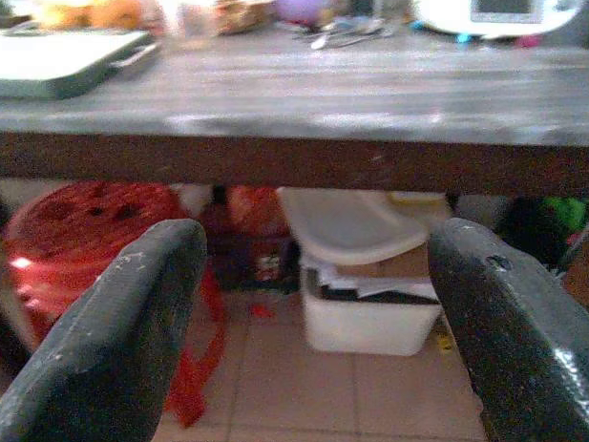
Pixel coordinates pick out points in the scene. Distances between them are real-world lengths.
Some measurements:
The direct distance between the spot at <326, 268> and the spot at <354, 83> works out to 47.5 cm.
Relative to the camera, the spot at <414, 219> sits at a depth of 92.3 cm.
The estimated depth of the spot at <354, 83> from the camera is 45.5 cm.
